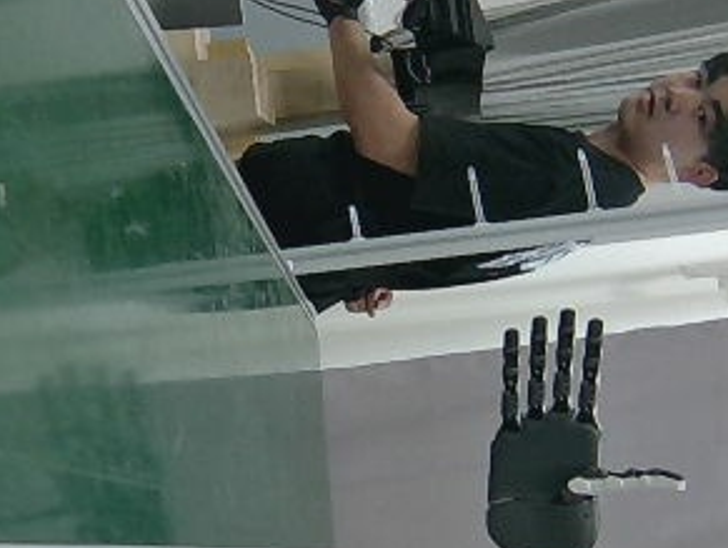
- Distance of the spot at [626, 374] from the lens (metres)? A rough figure will do.
- About 1.5 m.
- Distance of the spot at [671, 336] from the lens (metres)? A rough figure will do.
- About 1.5 m.
- Distance of the spot at [656, 516] from the lens (metres)? A rough figure will do.
- About 1.5 m.
- Distance of the spot at [664, 334] from the lens (metres)? A rough figure will do.
- About 1.5 m.
